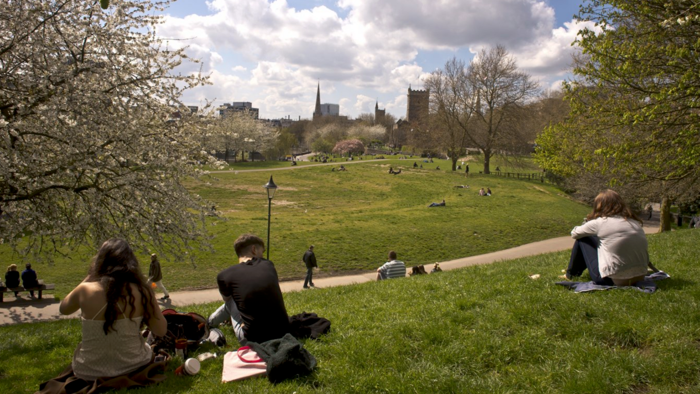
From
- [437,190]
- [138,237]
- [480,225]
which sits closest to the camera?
[138,237]

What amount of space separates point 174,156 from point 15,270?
701 cm

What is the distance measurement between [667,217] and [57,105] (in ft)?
78.5

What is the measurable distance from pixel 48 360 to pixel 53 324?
9.93 ft

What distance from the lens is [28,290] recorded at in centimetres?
1221

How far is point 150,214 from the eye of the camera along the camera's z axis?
9641 millimetres

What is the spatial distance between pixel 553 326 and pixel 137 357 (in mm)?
4188

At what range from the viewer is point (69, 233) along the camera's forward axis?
8805 mm

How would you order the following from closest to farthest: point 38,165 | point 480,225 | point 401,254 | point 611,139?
1. point 38,165
2. point 611,139
3. point 401,254
4. point 480,225

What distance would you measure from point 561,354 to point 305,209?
26778 millimetres

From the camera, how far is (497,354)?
411 cm

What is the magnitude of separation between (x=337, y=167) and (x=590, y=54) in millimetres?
42788

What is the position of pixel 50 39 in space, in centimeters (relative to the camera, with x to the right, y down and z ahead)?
(-604, -317, 867)

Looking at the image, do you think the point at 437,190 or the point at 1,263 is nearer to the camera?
the point at 1,263

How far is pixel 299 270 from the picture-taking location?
663 inches

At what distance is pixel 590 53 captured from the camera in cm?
1041

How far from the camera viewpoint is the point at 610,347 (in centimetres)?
412

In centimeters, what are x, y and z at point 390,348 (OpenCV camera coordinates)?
(40, 152, 431)

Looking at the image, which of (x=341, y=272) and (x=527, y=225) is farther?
(x=527, y=225)

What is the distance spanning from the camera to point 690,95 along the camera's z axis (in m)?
8.46

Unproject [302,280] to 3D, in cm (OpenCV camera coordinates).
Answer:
(-175, 306, 1581)

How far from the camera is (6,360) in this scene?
17.0 feet

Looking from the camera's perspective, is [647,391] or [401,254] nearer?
[647,391]
